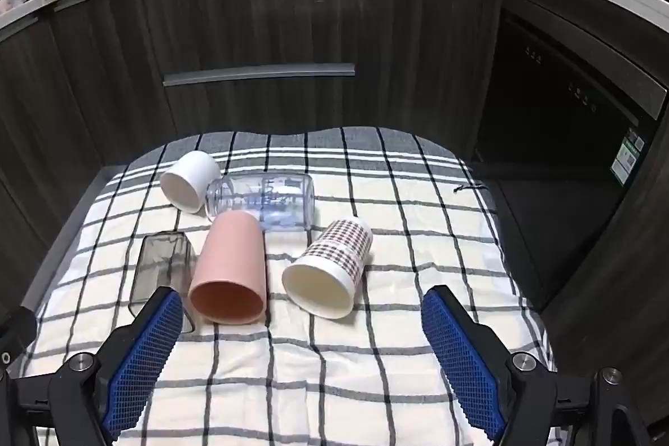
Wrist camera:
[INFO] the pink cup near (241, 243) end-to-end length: 12.0cm
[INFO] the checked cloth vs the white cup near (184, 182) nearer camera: the checked cloth
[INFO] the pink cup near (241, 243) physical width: 6.8cm
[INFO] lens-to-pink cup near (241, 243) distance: 34.1cm
